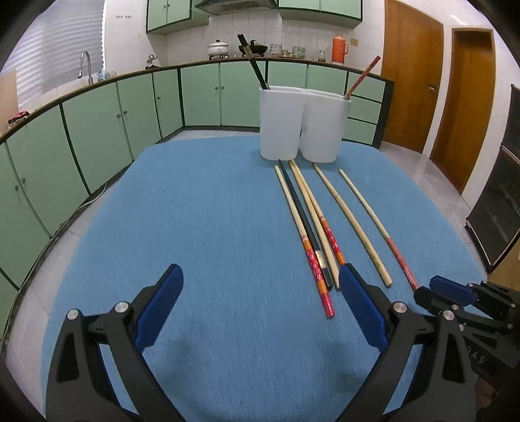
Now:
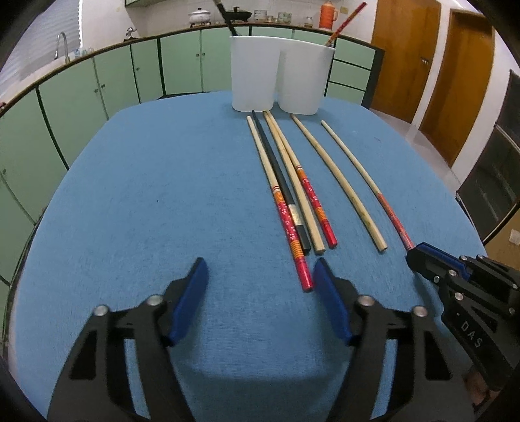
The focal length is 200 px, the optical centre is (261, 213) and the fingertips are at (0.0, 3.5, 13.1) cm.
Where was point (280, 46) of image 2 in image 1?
[304, 100]
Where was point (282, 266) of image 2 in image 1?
[311, 299]
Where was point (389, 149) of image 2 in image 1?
[399, 194]
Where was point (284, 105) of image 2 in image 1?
[306, 154]
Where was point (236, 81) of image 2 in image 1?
[264, 132]
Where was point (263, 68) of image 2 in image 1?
[288, 122]
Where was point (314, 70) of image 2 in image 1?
[333, 122]
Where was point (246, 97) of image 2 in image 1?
[273, 148]
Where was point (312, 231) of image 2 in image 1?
[333, 272]
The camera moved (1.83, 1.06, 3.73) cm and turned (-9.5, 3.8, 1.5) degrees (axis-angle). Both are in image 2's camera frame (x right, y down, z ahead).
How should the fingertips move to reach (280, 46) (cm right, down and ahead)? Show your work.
Match in image 1: (304, 100)
Lens distortion: too large to triangulate
Depth by eye ≈ 19.8 cm
Right of the camera ≈ 2.6 cm
Down from the camera ≈ -22.3 cm
Offset = (right, down, depth) - fingertips = (2.6, -22.3, 19.8) - (0.0, 3.5, 13.1) = (2.6, -25.8, 6.7) cm
Between the fingers? no
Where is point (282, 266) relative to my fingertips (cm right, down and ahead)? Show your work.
Match in image 1: (311, 299)
Lens distortion: too large to triangulate
Depth by eye ≈ 12.5 cm
Right of the camera ≈ 1.4 cm
Down from the camera ≈ 3.5 cm
Offset = (right, down, depth) - fingertips = (1.4, 3.5, 12.5) - (0.0, 3.5, 13.1) = (1.4, 0.0, -0.6) cm
Between the fingers? yes
